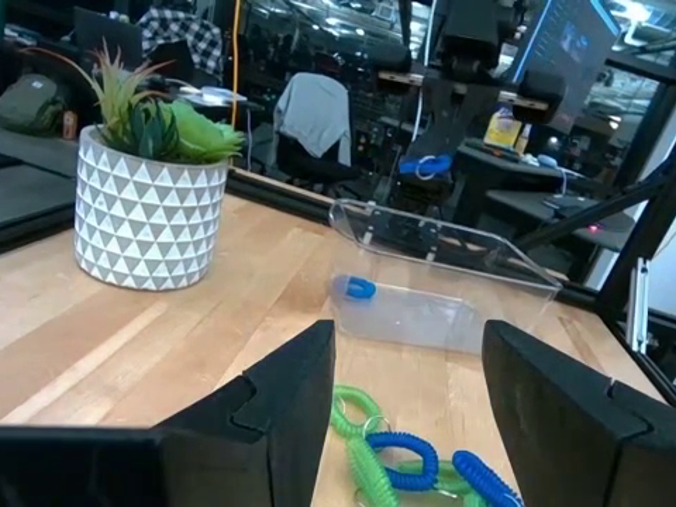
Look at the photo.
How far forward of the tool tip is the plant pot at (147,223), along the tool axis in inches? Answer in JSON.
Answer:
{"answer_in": 11.5}
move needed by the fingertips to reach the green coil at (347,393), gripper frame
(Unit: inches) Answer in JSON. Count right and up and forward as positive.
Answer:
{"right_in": -0.8, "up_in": -6.9, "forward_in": 8.4}
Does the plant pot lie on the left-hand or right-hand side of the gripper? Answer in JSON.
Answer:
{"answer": "left"}
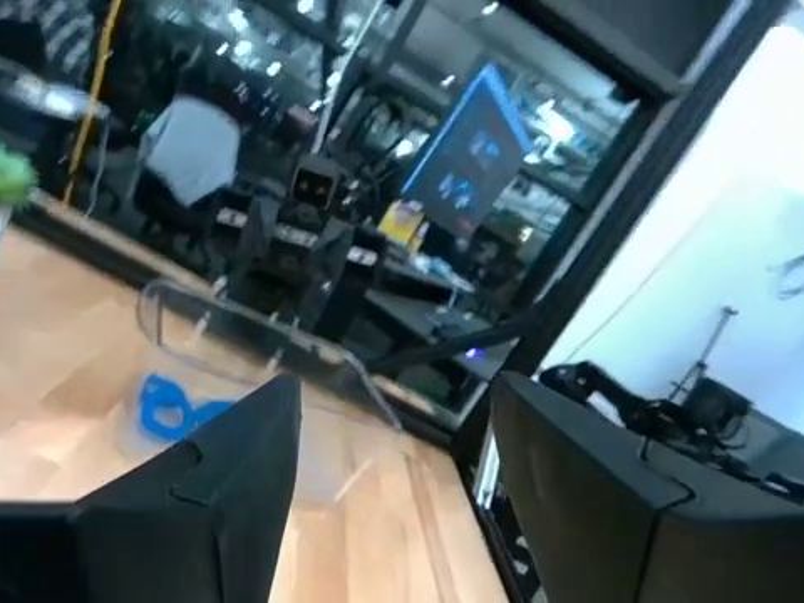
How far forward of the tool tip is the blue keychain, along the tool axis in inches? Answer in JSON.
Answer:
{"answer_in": 14.1}
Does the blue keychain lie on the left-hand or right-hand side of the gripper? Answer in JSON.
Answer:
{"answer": "left"}
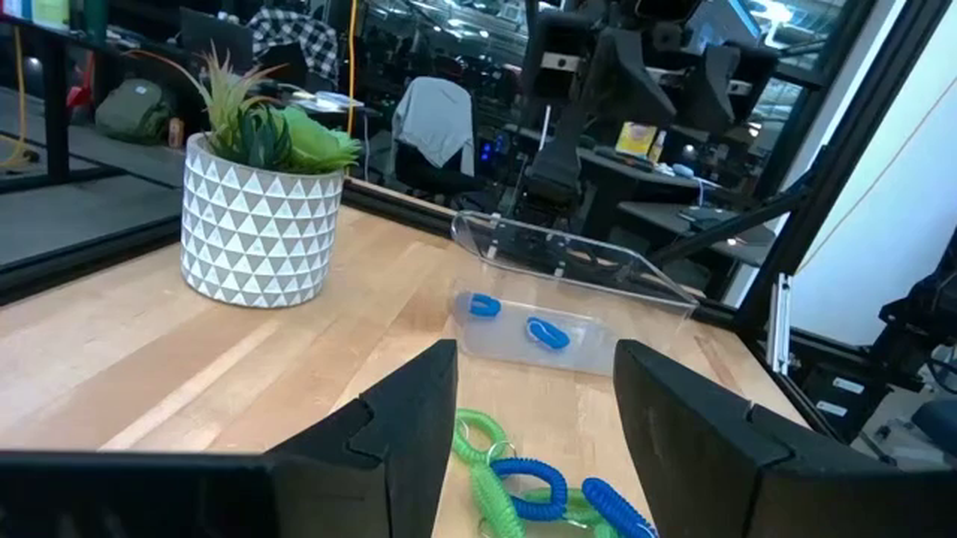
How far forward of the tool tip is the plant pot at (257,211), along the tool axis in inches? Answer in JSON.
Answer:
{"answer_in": 11.4}
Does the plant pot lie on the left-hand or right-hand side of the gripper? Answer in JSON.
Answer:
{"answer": "left"}
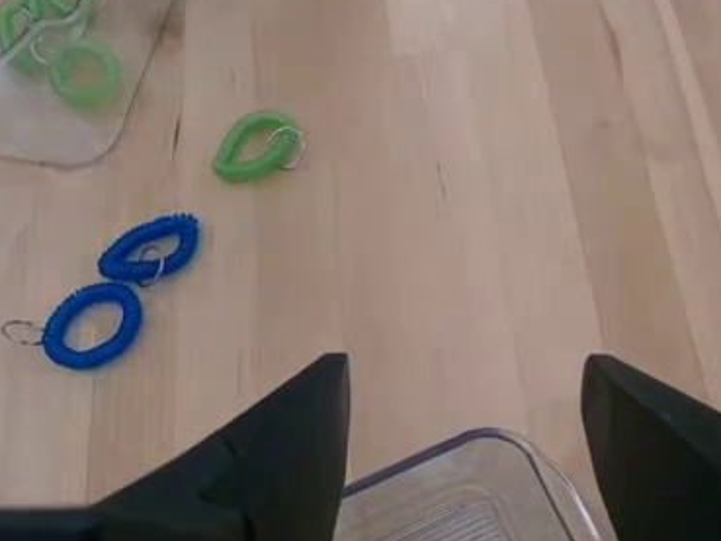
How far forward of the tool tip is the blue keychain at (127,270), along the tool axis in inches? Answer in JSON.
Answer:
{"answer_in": 9.9}
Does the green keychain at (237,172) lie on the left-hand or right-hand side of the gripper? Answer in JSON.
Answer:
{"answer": "left"}
